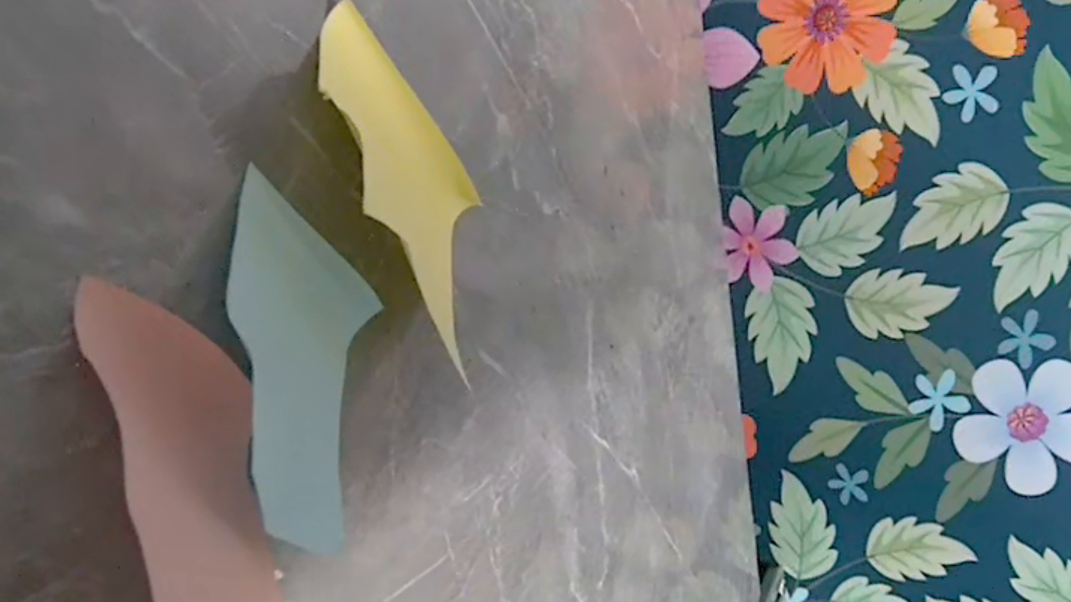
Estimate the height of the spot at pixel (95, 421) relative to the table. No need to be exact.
About 0 inches
